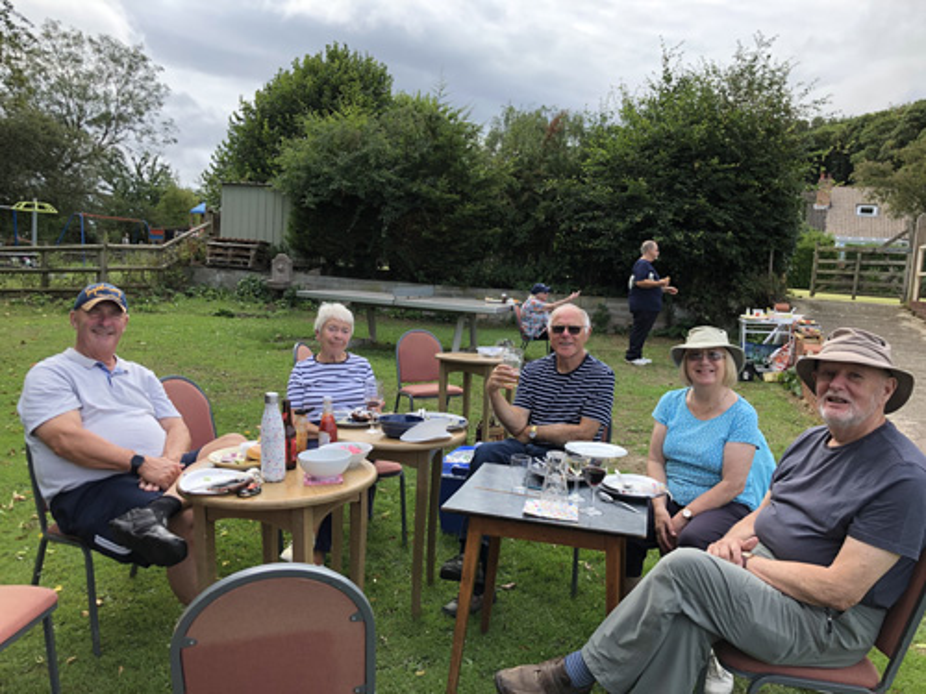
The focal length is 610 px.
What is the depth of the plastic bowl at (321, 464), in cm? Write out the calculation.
Edges: (300, 466), (351, 454)
Actual span ≈ 21.4 cm
Span in the image = √((351 - 300)² + (466 - 454)²) = 52 px
Distance from the camera = focal length × actual span / span in the image = 610 × 21.4 / 52 = 251.0 cm
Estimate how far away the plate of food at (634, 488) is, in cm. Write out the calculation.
Edges: (600, 484), (667, 490)
Actual span ≈ 28.2 cm
Span in the image = √((667 - 600)² + (490 - 484)²) = 67 px
Distance from the camera = focal length × actual span / span in the image = 610 × 28.2 / 67 = 256.7 cm
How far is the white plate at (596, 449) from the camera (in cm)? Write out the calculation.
Edges: (564, 448), (627, 452)
Actual span ≈ 29.8 cm
Span in the image = √((627 - 564)² + (452 - 448)²) = 63 px
Distance from the camera = focal length × actual span / span in the image = 610 × 29.8 / 63 = 288.5 cm
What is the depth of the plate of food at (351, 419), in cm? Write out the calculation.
Edges: (335, 420), (375, 416)
Actual span ≈ 21.9 cm
Span in the image = √((375 - 335)² + (420 - 416)²) = 40 px
Distance from the camera = focal length × actual span / span in the image = 610 × 21.9 / 40 = 334.0 cm
